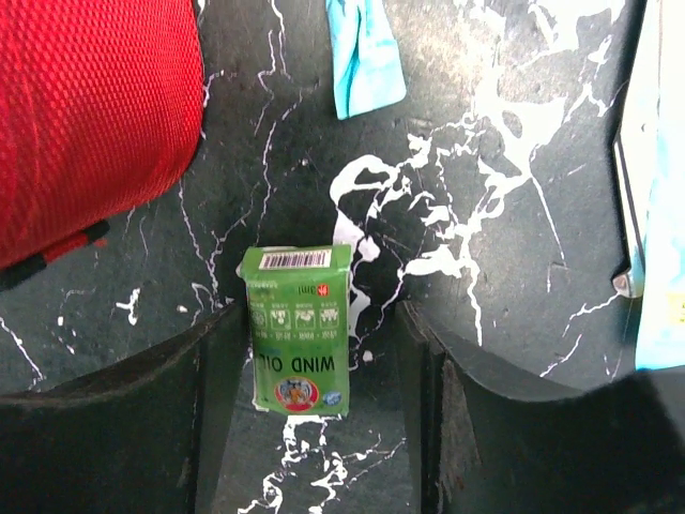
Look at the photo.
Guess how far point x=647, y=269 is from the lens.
13.1 centimeters
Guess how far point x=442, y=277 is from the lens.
14.6 centimeters
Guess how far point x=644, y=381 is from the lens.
3.5 centimeters
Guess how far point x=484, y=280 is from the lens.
14.6 centimeters
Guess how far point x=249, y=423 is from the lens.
17.6 centimeters
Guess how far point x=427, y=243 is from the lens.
14.2 centimeters
